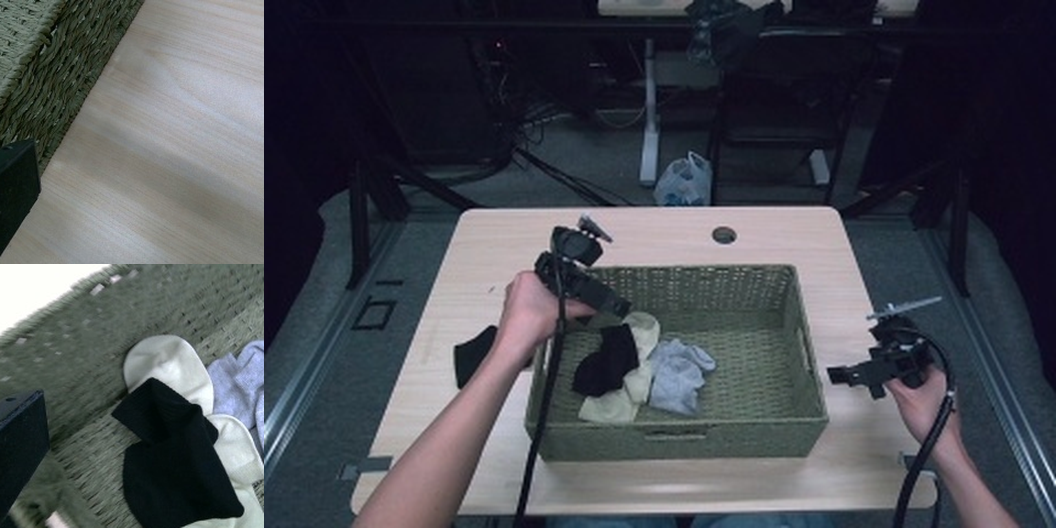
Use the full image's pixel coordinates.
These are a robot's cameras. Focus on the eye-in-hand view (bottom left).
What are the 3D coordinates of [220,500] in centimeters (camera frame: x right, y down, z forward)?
(6.6, 7.8, 18.9)

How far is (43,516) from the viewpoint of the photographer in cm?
14.5

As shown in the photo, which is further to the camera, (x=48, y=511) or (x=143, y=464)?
(x=143, y=464)

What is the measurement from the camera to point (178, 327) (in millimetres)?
267

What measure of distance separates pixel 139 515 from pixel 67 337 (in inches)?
6.38

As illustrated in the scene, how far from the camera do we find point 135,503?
0.235m

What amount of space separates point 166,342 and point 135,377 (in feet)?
0.144

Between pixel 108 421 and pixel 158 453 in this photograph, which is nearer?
pixel 158 453

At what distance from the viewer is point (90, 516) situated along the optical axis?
0.233 m

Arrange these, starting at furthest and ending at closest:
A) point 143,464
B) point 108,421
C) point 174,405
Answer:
point 108,421 > point 143,464 > point 174,405

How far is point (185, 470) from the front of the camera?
198mm

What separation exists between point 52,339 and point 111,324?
0.051m

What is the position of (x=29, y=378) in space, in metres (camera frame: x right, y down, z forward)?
(-0.074, -0.012, 0.199)

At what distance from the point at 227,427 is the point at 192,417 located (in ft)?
0.174

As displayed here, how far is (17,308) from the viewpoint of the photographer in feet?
0.917

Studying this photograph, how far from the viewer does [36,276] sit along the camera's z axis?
285 mm

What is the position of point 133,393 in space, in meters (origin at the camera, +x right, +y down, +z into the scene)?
(0.002, -0.002, 0.219)

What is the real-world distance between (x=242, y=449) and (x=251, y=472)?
0.022 m

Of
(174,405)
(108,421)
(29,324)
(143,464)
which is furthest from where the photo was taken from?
(108,421)

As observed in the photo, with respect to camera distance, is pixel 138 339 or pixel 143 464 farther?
pixel 138 339

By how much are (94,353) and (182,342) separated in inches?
3.22

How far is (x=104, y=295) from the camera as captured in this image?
169 millimetres

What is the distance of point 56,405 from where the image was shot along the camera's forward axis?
25.4 cm
